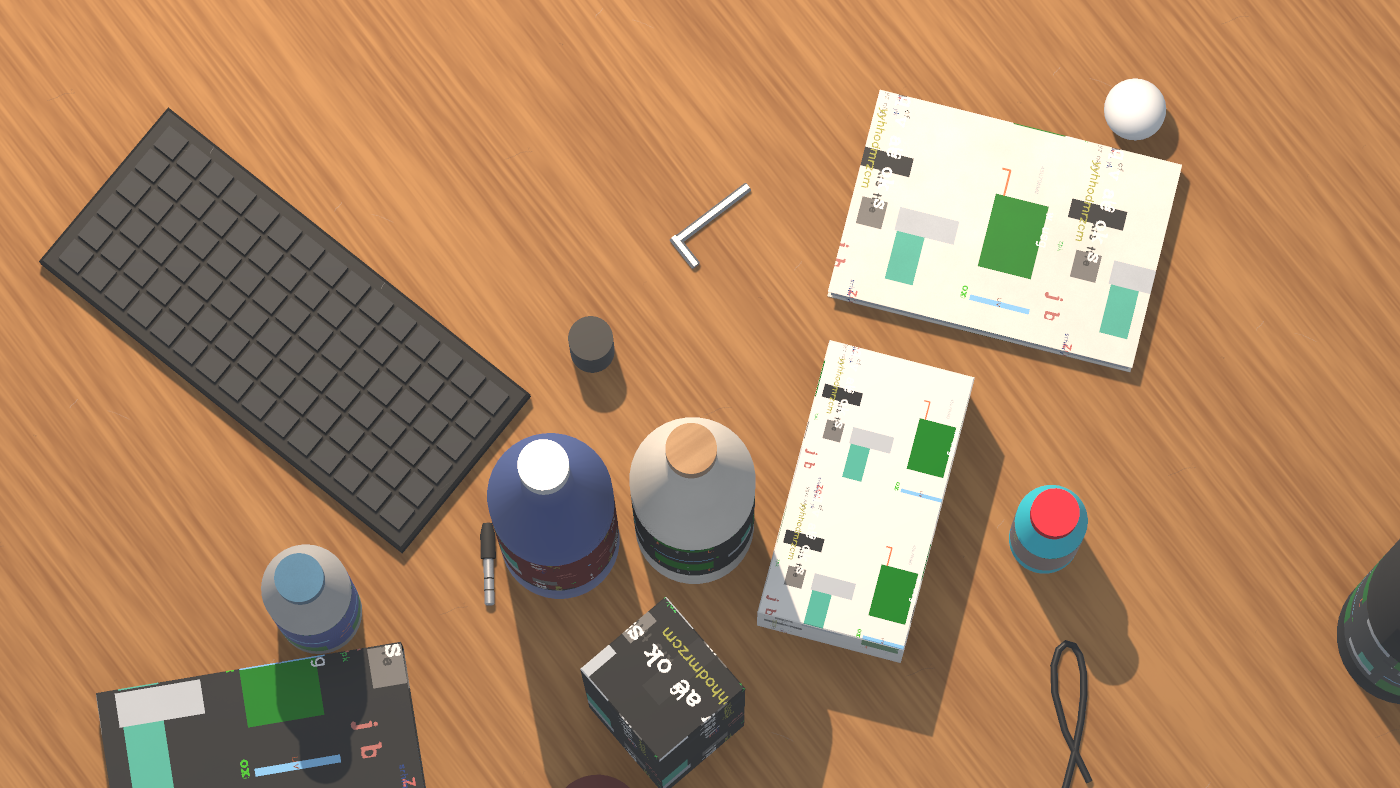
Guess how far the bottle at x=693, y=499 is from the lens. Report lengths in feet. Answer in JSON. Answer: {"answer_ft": 10}
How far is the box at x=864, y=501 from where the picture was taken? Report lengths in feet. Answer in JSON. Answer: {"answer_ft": 10}
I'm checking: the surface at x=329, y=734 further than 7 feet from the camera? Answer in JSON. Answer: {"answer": true}
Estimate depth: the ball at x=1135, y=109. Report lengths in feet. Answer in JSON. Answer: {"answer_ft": 11}
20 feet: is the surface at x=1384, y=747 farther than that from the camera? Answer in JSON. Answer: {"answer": false}
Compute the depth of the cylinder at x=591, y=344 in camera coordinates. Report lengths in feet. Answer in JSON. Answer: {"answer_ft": 10}
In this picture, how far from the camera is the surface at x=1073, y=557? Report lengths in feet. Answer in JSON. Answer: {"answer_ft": 11}
